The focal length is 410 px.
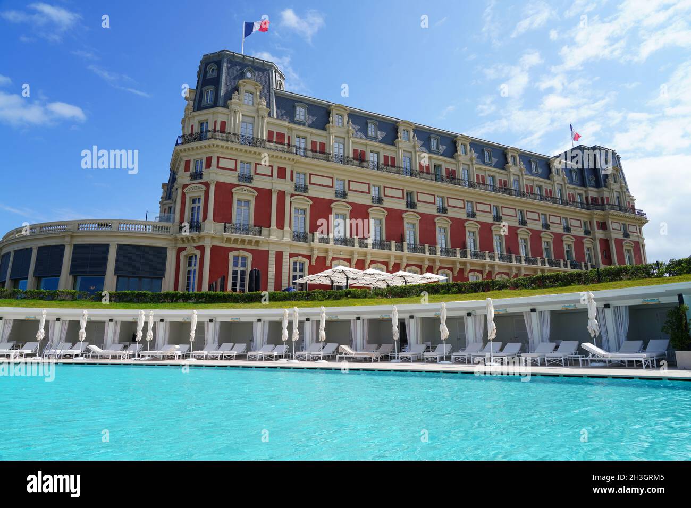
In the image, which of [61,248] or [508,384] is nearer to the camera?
[508,384]

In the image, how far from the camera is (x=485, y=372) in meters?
12.3

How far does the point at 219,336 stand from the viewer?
70.2 ft

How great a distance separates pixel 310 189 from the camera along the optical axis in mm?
28812

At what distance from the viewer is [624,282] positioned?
55.9 feet

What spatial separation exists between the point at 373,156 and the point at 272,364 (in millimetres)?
21073

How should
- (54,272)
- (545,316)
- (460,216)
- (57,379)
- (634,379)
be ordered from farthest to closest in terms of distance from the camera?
(460,216), (54,272), (545,316), (57,379), (634,379)

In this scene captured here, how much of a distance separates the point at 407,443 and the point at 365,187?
86.5 ft

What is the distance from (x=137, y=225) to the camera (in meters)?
25.1

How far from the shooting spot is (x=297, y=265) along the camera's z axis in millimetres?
27141

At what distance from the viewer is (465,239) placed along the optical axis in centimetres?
3325

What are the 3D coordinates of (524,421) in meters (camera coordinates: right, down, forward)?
(2.87, 2.68, 6.57)

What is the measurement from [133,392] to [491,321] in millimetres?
11522

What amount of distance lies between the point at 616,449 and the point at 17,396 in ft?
38.3

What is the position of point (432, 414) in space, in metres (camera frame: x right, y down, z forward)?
(1.53, 2.83, 7.22)

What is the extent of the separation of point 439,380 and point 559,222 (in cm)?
3223

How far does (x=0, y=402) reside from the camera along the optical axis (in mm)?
8500

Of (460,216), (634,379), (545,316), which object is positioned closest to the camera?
(634,379)

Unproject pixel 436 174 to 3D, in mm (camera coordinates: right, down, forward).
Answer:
(7597, -6706, 34344)

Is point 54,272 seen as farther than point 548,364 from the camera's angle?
Yes

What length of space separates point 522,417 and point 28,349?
2090cm

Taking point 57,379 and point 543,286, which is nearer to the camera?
point 57,379

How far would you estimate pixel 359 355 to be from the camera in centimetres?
1711
